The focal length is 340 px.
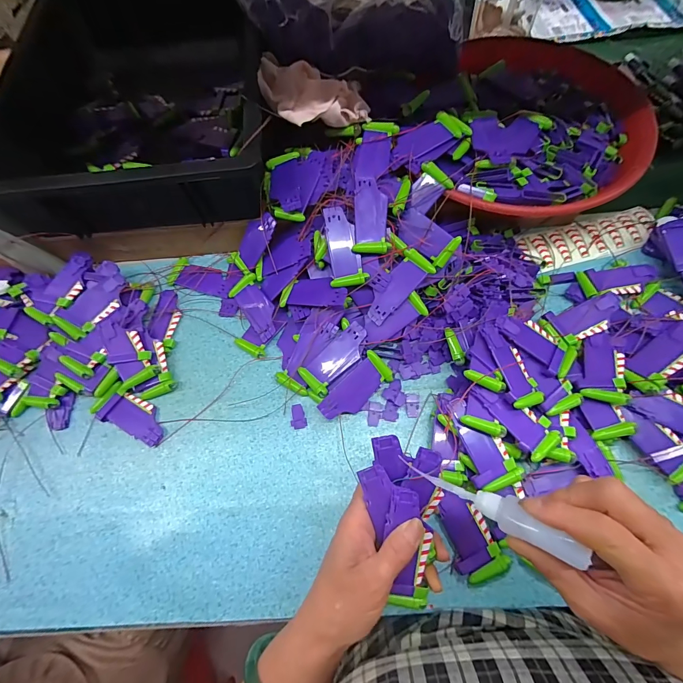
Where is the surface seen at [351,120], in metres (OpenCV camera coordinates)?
(0.012, -0.253, 0.393)

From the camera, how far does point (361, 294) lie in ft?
1.333

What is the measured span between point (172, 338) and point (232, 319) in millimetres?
76

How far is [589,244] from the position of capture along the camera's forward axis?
17.62 inches

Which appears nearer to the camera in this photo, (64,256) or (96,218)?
(96,218)

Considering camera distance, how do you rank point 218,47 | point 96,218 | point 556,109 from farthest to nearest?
point 218,47 → point 556,109 → point 96,218

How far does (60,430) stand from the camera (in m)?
0.400

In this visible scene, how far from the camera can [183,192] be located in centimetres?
35.8

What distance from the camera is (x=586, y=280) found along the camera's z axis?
41.2cm

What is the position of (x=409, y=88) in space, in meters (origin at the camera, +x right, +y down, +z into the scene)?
(0.088, -0.326, 0.443)

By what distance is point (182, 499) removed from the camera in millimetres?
365

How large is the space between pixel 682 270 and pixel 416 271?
311mm

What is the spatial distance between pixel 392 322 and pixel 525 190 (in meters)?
0.208

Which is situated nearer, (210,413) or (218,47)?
(210,413)

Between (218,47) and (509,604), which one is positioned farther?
(218,47)

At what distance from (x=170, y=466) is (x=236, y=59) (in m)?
0.631

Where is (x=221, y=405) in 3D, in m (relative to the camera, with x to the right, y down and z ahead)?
(-0.140, 0.075, 0.401)

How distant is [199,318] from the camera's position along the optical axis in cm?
44.2

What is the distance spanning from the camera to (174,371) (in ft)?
1.366

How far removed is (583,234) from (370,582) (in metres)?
0.481

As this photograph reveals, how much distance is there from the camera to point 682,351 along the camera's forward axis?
1.165 feet

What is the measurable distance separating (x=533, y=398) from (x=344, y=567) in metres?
0.243

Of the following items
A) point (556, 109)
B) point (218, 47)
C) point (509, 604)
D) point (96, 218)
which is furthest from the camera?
point (218, 47)
